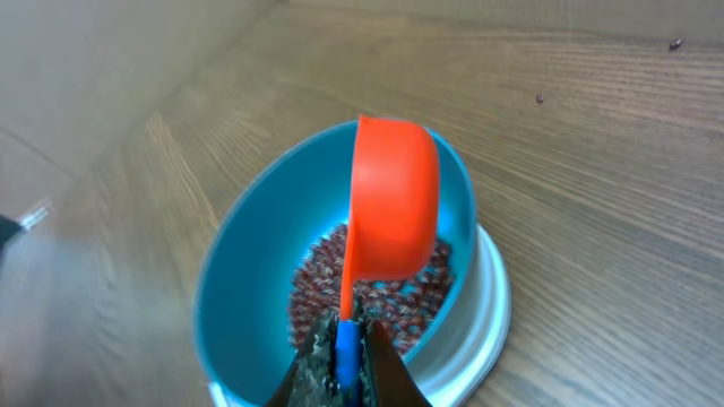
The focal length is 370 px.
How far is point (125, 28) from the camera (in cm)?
70.3
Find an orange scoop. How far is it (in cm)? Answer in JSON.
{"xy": [396, 164], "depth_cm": 11.2}
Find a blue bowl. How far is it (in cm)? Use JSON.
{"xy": [290, 208], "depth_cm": 26.7}
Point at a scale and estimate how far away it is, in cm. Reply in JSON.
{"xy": [450, 365], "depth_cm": 18.7}
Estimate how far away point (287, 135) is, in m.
0.481
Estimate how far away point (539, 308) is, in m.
0.218
